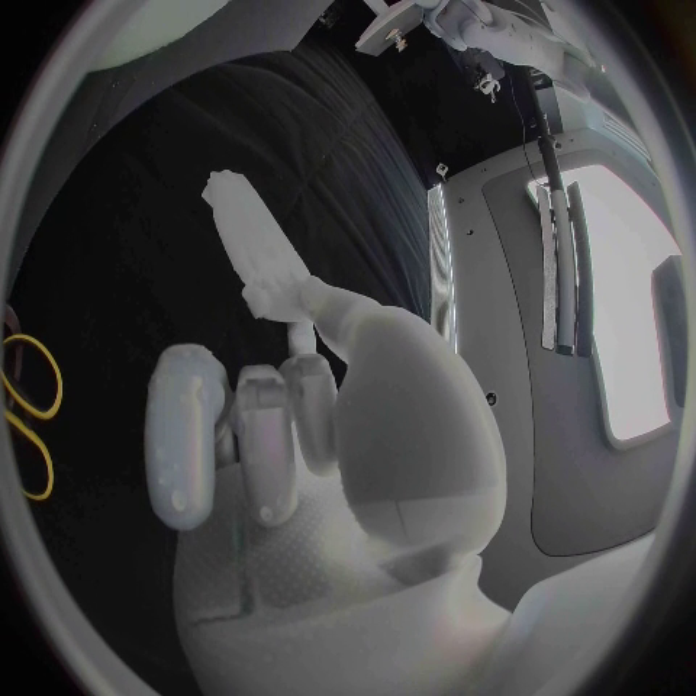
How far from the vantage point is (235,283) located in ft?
1.62

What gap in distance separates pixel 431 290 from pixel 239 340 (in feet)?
5.75

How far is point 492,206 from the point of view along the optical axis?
4.827 ft

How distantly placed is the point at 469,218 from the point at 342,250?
1.74 metres

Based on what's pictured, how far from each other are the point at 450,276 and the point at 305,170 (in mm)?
1502

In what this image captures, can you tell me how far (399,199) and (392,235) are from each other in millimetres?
492

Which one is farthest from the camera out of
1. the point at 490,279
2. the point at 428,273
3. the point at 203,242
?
the point at 428,273

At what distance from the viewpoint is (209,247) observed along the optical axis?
1.430 ft

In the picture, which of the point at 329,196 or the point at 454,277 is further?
the point at 454,277

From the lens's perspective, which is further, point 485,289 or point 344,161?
point 485,289

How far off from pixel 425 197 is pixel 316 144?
2106 millimetres

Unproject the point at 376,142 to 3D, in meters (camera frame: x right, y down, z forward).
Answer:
(0.303, -1.450, 1.353)

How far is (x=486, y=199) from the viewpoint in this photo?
5.065 feet

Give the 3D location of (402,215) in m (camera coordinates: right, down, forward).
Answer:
(0.518, -0.907, 1.486)

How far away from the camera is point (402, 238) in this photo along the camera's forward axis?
4.633ft

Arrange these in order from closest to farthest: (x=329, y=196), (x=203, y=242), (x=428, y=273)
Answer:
(x=203, y=242) < (x=329, y=196) < (x=428, y=273)

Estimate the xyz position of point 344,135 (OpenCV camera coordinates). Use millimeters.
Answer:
(15, -1123, 1003)

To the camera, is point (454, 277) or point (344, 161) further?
point (454, 277)

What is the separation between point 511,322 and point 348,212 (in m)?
1.28

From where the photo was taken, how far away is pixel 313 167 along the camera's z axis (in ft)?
2.54

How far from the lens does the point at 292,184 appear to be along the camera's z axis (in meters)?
0.68

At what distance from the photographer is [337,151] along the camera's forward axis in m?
0.92

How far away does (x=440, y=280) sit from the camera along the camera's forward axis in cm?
171.1
